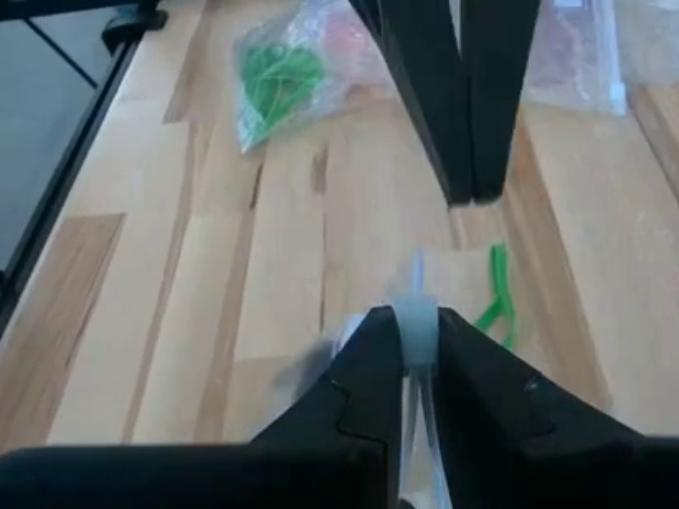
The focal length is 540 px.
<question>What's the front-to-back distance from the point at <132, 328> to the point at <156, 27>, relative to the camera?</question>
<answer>~20.9 centimeters</answer>
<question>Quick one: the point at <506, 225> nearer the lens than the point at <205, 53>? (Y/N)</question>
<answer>Y</answer>
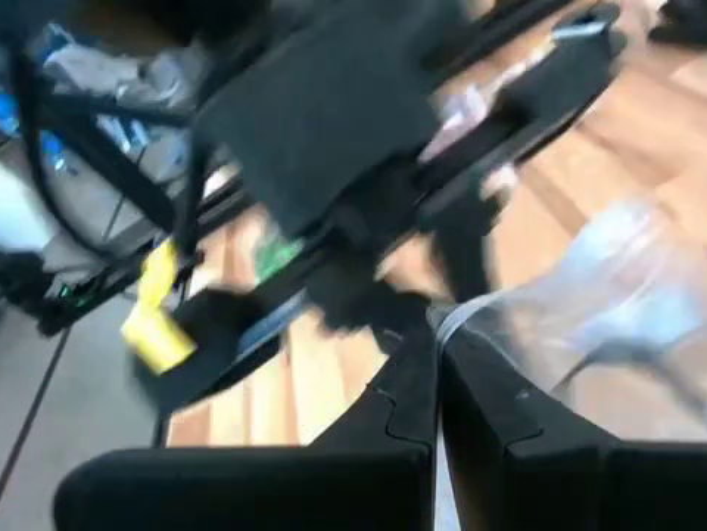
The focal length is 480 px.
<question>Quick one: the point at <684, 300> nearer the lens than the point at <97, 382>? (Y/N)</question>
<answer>Y</answer>
